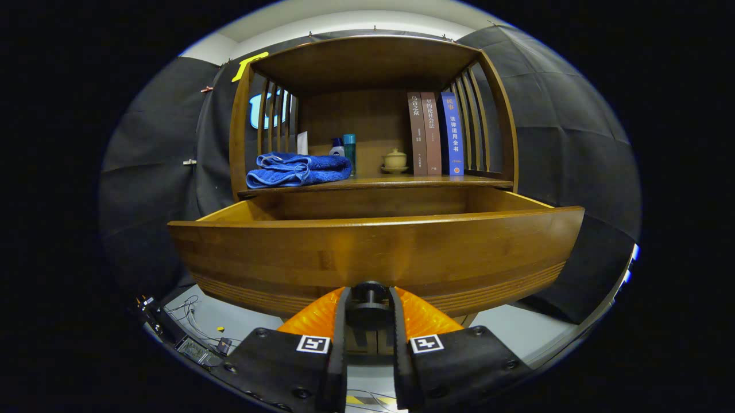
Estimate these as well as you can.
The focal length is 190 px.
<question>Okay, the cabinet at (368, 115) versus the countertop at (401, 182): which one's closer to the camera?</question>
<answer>the countertop</answer>
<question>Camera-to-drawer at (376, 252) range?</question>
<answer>13.3 centimetres</answer>
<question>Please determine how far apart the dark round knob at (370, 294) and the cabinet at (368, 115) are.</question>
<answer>60.9 centimetres</answer>
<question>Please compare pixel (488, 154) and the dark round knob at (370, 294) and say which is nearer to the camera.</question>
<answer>the dark round knob at (370, 294)</answer>
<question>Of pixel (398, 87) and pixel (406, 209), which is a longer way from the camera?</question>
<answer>pixel (398, 87)</answer>
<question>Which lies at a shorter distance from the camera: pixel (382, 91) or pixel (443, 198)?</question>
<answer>pixel (443, 198)</answer>
